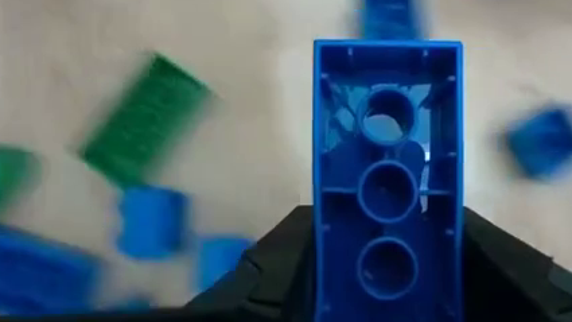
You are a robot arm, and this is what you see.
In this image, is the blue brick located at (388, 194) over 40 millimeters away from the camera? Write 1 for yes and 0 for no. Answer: 1
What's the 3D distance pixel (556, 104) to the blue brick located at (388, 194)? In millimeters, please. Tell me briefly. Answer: About 195 millimeters.
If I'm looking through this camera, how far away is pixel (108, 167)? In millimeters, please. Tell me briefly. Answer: Depth: 227 millimeters.
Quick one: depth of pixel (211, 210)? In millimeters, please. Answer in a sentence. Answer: Its depth is about 231 millimeters.
